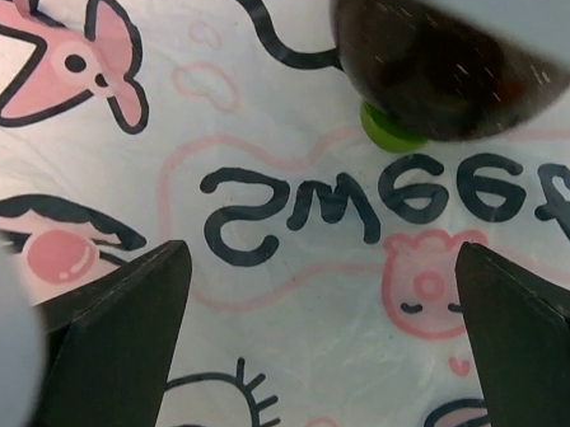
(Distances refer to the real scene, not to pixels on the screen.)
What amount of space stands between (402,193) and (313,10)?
0.221ft

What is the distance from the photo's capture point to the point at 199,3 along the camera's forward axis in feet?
0.548

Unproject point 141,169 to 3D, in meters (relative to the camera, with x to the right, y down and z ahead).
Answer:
(-0.047, -0.015, 0.169)

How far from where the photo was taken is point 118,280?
0.374 feet

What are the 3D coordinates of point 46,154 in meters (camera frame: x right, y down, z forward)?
(-0.080, -0.020, 0.173)

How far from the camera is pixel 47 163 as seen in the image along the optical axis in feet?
0.567

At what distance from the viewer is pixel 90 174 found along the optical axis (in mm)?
171

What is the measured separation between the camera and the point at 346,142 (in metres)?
0.161

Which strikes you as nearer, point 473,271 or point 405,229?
point 473,271

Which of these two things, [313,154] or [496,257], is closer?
[496,257]

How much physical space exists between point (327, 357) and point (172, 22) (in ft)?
0.401

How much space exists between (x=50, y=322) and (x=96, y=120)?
0.098m

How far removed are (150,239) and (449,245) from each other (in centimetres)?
9.7

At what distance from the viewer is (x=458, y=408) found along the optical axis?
6.18 inches

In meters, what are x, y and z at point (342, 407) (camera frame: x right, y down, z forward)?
(0.019, 0.061, 0.161)

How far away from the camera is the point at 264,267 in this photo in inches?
6.46

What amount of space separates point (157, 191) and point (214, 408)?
0.237 feet

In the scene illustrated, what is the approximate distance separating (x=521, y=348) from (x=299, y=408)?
86 mm

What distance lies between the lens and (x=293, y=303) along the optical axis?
0.163m

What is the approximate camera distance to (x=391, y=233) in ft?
0.523
